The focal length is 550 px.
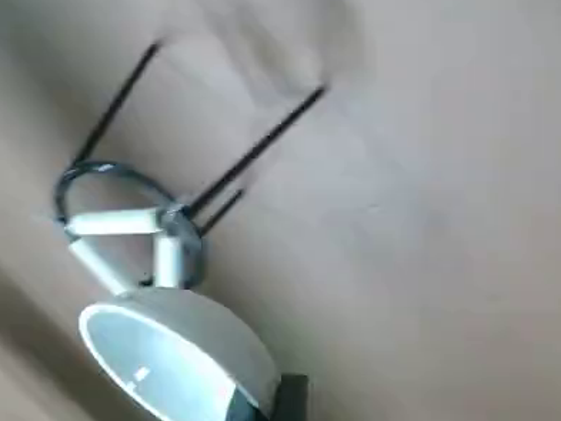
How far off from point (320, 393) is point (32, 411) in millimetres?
525

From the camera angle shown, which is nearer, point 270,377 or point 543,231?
point 270,377

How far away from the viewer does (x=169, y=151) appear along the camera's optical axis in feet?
1.308

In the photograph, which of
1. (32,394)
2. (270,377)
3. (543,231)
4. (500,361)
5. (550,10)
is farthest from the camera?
(32,394)

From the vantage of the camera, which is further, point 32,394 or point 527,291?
point 32,394

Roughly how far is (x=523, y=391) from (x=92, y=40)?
0.405 meters

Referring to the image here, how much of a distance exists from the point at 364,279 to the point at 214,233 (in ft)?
0.399

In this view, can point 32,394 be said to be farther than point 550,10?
Yes

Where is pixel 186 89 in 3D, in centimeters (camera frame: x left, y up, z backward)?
(6.0, 7.8, -35.9)

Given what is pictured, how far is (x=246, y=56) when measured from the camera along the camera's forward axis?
32.7cm

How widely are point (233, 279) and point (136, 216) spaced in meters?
0.215

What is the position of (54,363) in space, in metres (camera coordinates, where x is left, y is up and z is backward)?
(0.278, -0.189, -0.696)

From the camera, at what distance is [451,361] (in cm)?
43.0

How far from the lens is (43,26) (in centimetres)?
37.0

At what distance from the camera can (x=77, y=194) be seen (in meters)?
0.468

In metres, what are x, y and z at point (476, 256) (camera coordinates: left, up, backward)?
(-0.128, -0.030, -0.357)

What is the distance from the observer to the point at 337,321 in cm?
44.8

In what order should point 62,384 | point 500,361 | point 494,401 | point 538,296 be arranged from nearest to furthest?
point 538,296 → point 500,361 → point 494,401 → point 62,384

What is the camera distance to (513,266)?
35.1 centimetres

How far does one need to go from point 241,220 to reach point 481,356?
8.24 inches

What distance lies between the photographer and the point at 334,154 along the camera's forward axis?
348 mm

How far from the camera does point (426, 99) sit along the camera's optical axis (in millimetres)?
302

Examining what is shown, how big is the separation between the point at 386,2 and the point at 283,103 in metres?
0.089
